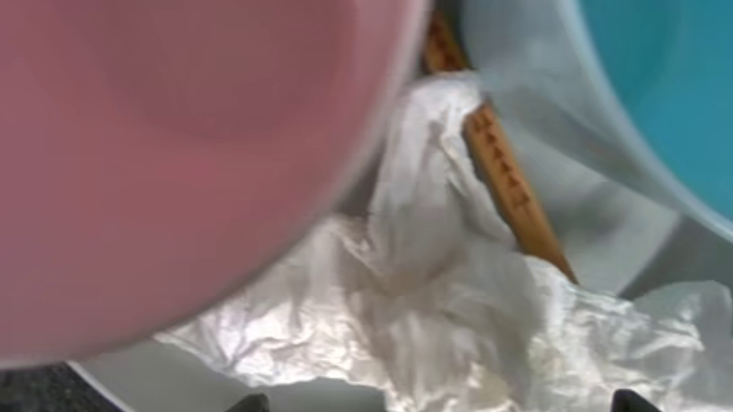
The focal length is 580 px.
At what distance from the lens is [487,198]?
11.8 centimetres

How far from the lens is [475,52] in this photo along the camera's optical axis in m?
0.117

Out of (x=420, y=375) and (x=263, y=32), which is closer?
(x=420, y=375)

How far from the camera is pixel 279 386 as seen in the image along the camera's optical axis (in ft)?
0.463

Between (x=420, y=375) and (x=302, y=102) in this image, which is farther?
(x=302, y=102)

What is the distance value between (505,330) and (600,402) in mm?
25

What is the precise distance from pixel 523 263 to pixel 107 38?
9.8cm

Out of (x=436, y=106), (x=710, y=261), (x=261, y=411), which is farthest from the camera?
(x=710, y=261)

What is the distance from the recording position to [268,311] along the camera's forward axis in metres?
0.133

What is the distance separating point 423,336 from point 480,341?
1.0 cm

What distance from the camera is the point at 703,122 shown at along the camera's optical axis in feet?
0.360

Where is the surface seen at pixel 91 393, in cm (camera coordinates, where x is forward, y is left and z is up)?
(14.7, 6.5, -4.5)

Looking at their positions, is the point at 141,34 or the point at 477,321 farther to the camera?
the point at 141,34

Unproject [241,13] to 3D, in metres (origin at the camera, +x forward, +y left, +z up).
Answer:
(0.132, 0.027, 0.042)

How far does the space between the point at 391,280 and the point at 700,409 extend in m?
0.064

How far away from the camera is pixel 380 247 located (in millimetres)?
117

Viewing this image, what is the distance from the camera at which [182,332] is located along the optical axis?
0.451ft

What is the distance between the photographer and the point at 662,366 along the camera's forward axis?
0.342ft

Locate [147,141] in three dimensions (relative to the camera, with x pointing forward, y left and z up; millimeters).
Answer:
(129, 45, 13)

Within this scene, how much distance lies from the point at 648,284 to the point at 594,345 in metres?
0.048

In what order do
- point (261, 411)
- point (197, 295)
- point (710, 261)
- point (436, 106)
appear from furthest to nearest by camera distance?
point (710, 261) > point (436, 106) > point (261, 411) > point (197, 295)

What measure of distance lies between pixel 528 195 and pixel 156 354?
8.9 cm

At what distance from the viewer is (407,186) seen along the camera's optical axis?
0.117 m
